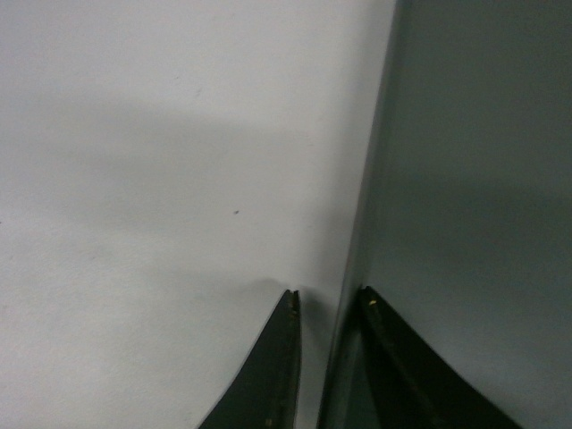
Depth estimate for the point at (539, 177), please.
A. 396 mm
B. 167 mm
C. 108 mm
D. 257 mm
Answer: C.
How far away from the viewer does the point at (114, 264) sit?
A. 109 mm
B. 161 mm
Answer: A.
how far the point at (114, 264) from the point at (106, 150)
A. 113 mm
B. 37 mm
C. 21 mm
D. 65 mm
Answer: B.
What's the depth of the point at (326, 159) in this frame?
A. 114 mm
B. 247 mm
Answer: A.
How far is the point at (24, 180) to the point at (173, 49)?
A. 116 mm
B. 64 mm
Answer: B.
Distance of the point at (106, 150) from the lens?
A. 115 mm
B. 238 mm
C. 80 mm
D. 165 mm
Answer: A.
